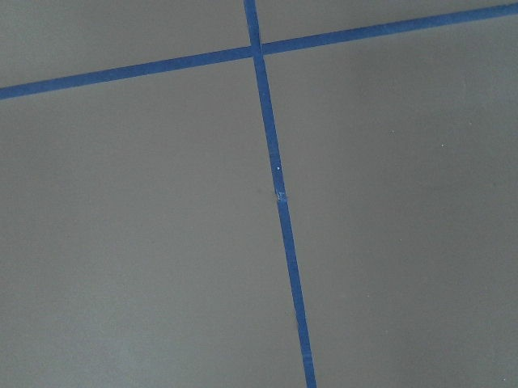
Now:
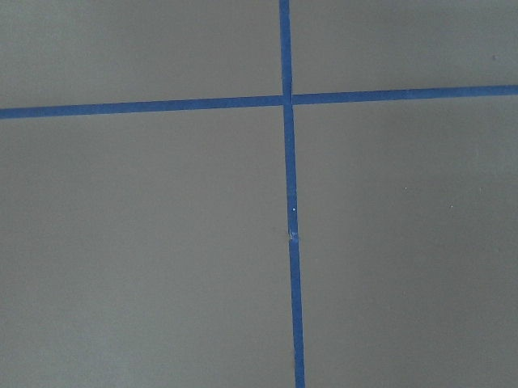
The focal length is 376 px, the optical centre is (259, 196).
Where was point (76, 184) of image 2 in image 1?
[44, 169]
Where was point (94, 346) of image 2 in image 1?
[90, 333]
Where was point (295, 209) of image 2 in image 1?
[279, 168]
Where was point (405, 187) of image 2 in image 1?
[391, 131]
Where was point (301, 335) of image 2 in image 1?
[300, 295]
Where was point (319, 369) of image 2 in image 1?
[322, 327]
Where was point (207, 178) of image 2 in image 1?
[182, 145]
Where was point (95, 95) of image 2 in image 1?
[48, 70]
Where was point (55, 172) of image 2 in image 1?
[19, 159]
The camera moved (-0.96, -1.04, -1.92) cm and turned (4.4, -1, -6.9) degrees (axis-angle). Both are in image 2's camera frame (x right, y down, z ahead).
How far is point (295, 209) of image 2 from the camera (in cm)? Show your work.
Same point in image 1: (279, 168)
Lens distortion: small
Corrected for the turn = (279, 168) rotated by (-4.4, 1, 6.9) degrees = (287, 200)
Disparity in y = 200 - 209 = -9 px, too small to triangulate
Depth by eye ≈ 37.9 cm
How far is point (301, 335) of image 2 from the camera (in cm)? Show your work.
Same point in image 1: (300, 295)
Lens distortion: small
Corrected for the turn = (300, 295) rotated by (-4.4, 1, 6.9) degrees = (293, 331)
Disparity in x = 293 - 301 = -8 px, too small to triangulate
Depth by eye ≈ 38.5 cm
